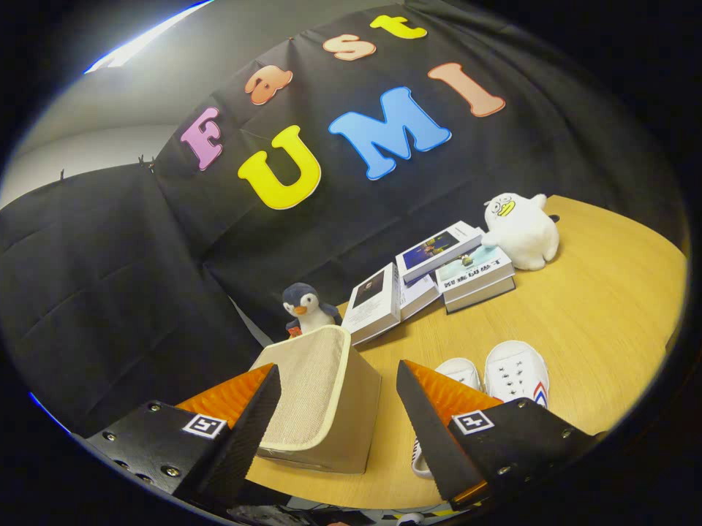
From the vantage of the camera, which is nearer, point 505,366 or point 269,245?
point 505,366

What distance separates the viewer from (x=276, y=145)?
813mm

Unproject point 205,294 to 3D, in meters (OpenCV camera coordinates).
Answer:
(-0.705, 0.167, 1.003)

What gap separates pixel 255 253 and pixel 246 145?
1.834ft

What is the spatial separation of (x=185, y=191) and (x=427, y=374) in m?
1.30

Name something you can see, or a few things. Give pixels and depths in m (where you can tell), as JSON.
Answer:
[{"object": "beige fabric storage box", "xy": [321, 399]}, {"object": "wooden table", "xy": [601, 293]}, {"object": "small penguin plush", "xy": [307, 307], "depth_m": 0.634}, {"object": "white duck plush", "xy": [521, 231], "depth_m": 0.413}]

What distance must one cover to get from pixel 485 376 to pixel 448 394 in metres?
0.26

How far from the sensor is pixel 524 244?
41.3 cm

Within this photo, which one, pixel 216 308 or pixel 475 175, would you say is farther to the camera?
pixel 216 308

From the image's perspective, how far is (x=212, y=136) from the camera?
82.4cm

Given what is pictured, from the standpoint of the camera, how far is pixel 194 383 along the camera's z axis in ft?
2.35

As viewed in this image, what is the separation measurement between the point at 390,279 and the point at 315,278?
0.45 m

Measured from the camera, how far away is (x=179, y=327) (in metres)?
0.80

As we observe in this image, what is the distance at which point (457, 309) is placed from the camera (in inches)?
19.36

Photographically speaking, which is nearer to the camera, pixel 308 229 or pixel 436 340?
pixel 436 340

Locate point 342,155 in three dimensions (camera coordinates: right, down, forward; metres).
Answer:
(-0.026, -0.450, 0.798)

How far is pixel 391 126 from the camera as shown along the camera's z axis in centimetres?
71.8

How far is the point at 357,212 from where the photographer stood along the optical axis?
880 millimetres
